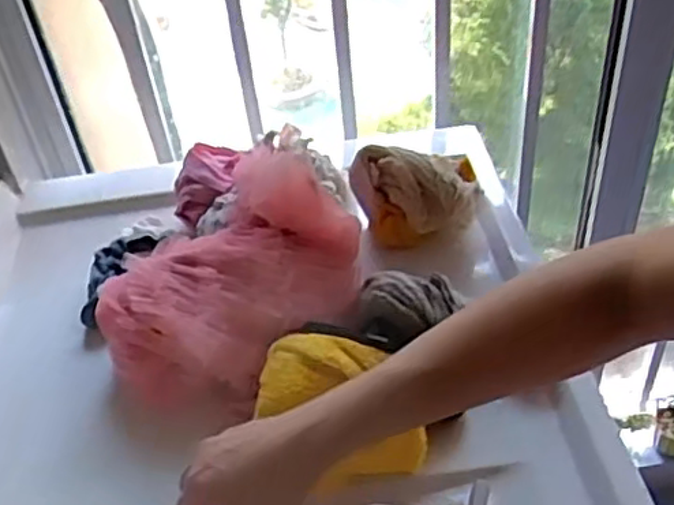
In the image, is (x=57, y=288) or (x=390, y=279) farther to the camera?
(x=57, y=288)

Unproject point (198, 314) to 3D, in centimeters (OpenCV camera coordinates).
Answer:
(-11.7, 5.2, 66.5)

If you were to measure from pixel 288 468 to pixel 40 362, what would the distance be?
0.376 meters

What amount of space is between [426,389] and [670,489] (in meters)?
1.295

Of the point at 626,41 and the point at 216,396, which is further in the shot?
the point at 626,41

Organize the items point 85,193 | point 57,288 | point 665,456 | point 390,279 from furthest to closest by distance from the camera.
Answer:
point 665,456, point 85,193, point 57,288, point 390,279

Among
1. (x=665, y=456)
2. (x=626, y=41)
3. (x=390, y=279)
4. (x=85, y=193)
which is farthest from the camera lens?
(x=665, y=456)

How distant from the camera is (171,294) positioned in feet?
2.225

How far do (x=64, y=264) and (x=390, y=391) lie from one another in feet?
1.650

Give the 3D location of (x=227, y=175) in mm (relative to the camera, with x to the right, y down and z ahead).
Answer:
(-115, -80, 828)

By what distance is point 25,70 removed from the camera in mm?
967

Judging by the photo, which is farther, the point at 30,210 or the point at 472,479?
the point at 30,210

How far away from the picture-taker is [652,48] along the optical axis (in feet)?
3.492

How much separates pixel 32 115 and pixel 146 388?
17.88 inches

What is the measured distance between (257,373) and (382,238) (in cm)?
21.8

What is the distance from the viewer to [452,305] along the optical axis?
0.704 meters

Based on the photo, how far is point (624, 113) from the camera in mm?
1141

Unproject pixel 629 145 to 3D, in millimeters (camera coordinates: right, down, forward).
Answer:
(442, -162, 1192)

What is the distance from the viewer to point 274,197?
2.301 feet

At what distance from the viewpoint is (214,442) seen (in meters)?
0.524

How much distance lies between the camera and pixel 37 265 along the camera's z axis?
0.849 metres

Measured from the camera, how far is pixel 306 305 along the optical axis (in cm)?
69.3

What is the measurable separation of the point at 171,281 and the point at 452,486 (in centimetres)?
29.3
